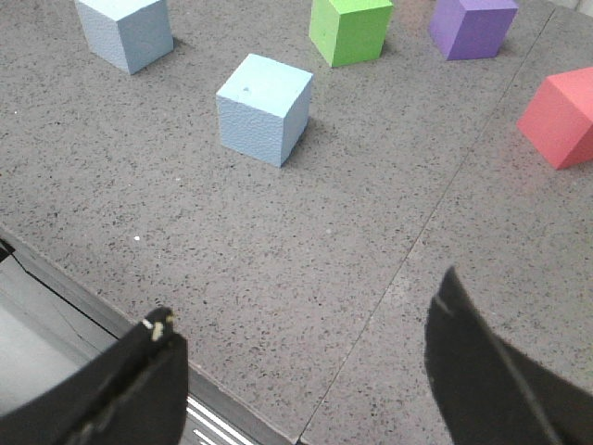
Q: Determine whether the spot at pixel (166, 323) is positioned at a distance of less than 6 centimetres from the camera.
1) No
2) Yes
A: 1
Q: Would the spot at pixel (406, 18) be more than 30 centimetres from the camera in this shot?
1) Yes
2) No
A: 1
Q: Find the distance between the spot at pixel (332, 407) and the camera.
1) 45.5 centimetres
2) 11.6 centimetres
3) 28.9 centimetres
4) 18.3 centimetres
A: 3
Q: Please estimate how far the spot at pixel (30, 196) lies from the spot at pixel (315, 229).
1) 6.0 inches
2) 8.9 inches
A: 2
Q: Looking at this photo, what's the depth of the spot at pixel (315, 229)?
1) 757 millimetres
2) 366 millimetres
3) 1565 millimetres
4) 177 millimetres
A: 2
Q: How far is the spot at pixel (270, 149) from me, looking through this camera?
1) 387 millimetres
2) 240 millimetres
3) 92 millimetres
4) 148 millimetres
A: 1
